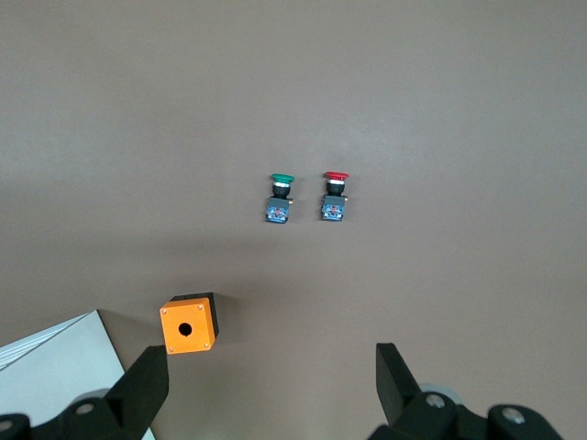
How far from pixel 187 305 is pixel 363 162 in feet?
1.21

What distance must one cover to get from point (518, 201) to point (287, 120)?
413 mm

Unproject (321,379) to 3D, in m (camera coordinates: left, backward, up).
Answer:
(-0.047, -0.638, -0.285)

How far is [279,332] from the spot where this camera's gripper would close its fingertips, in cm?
48.5

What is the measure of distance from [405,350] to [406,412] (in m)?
0.58

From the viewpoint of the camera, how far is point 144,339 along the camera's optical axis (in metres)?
0.63

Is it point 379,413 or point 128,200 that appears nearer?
point 128,200

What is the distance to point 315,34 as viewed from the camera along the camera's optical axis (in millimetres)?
568

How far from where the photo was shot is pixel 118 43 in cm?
57.5

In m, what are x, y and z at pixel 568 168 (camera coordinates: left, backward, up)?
(-0.456, -0.587, 0.089)

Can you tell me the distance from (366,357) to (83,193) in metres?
0.57

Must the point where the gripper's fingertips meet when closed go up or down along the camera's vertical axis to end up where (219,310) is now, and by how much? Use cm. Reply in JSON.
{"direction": "down", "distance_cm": 9.7}

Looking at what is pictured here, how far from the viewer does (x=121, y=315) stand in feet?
2.06

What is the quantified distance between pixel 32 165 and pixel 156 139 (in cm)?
22.0

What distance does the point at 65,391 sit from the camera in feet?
1.60

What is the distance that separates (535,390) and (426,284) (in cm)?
28.4

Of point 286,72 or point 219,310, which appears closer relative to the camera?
point 286,72

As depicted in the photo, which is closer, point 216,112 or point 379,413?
point 216,112

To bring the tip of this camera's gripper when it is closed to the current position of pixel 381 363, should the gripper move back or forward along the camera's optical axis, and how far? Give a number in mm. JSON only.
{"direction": "back", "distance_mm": 25}

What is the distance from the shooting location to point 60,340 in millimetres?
513

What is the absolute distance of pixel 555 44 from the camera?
22.22 inches

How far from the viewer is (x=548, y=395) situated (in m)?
0.64

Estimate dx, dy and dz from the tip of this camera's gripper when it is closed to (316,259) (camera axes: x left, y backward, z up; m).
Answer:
(-0.048, -0.449, -0.006)

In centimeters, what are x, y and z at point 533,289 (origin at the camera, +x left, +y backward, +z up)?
(-41.5, -61.3, -11.8)

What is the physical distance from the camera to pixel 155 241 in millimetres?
612
